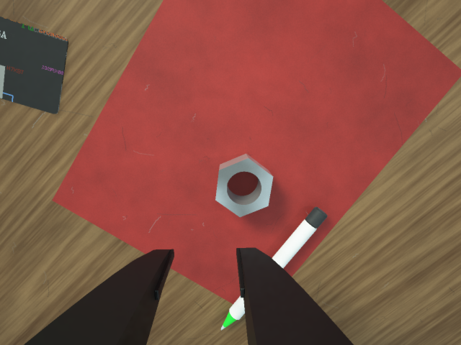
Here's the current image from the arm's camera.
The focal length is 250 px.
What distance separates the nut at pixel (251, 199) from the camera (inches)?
Approximately 7.3 in

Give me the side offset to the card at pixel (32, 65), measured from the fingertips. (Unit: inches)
Left 4.9 in

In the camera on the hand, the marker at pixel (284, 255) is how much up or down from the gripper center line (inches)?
Down 1.5 in

